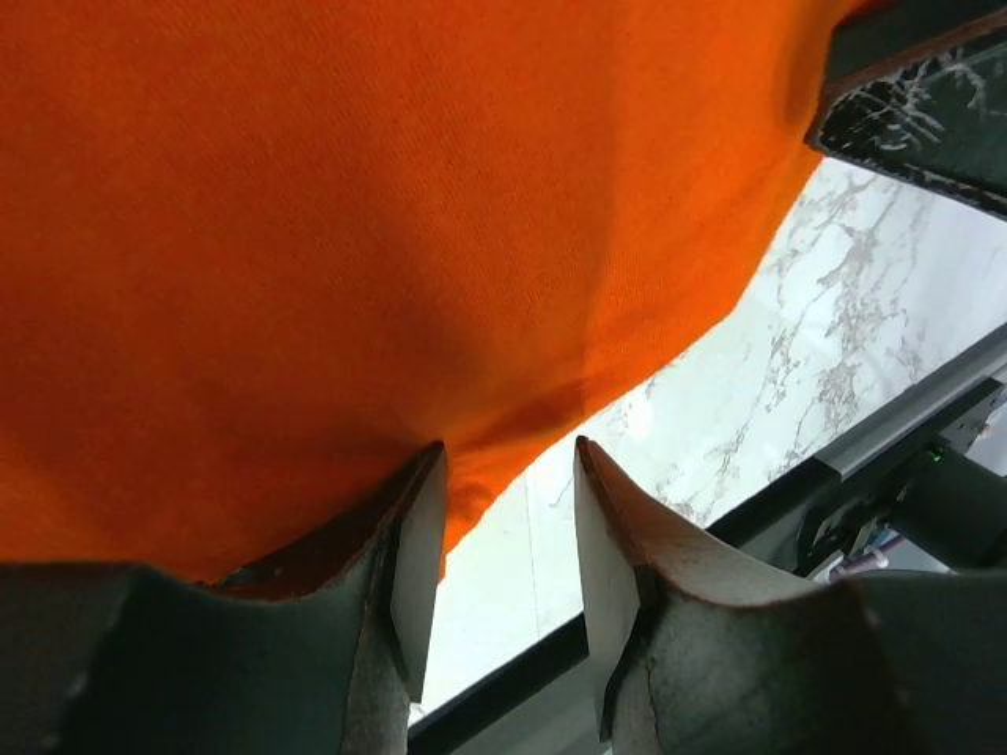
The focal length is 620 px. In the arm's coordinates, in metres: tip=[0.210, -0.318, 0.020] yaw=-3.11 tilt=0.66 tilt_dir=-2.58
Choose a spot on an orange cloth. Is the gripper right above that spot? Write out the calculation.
Orange cloth: pixel (317, 239)
Spot straight below the gripper: (484, 437)
Error right in the image ≈ -0.033 m
Error up in the image ≈ 0.060 m
Image right, in the arm's axes = (cos(yaw), sin(yaw)) = (cos(-3.11), sin(-3.11)) = (-1.000, -0.032)
Image up, in the arm's axes = (-sin(yaw), cos(yaw)) = (0.032, -1.000)
Move = error right · image right + error up · image up = -0.033 · (-1.000, -0.032) + 0.060 · (0.032, -1.000) = (0.035, -0.059) m
Target = tip + move = (0.210, -0.318) + (0.035, -0.059) = (0.245, -0.377) m
Length of the move = √(0.035² + (-0.059)²) = 0.069 m
Lined up (within 0.02 m)? 0.069 ≥ 0.02, so no
